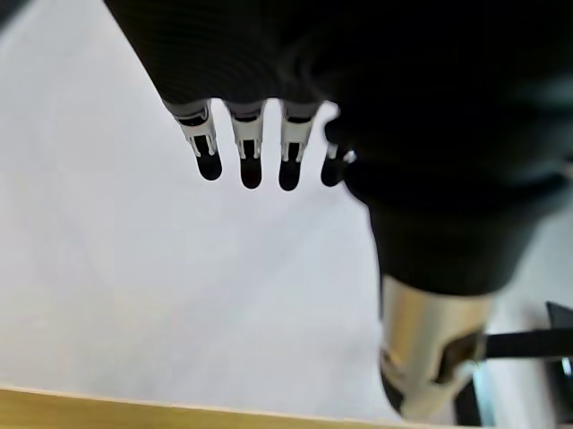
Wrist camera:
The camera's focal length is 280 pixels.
Input: Depth estimate for the spot at (223, 364), please. [mm] Roughly is fine.
Output: 170 millimeters.
Input: What's the z-distance of the spot at (391, 290) from the camera? [mm] Roughly is fine.
Output: 73 millimeters.
Input: The spot at (403, 371) vs the spot at (376, 239): is the first one nearer the camera? Reply YES or NO.
Output: NO.
